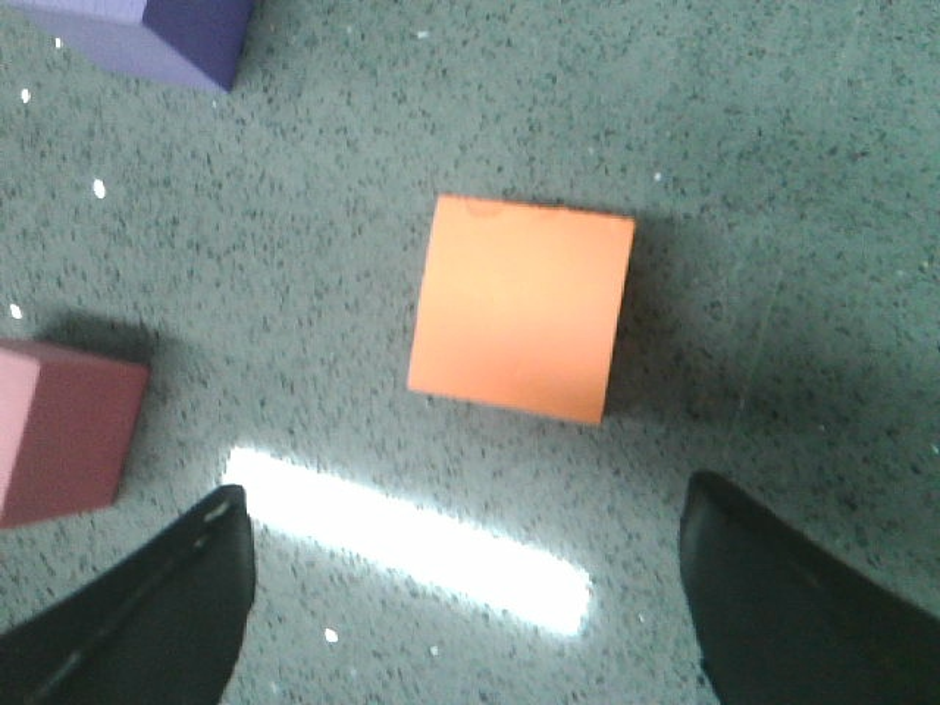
Input: Looking through the camera, which side of the orange cube @ (523, 279) does the purple cube @ (184, 43) sit on, left or right?
Output: Left
Input: Which way, left or right in the camera's view, would the purple cube @ (184, 43) move if kicked on the side turned away from the orange cube @ (523, 279)?
Output: Right
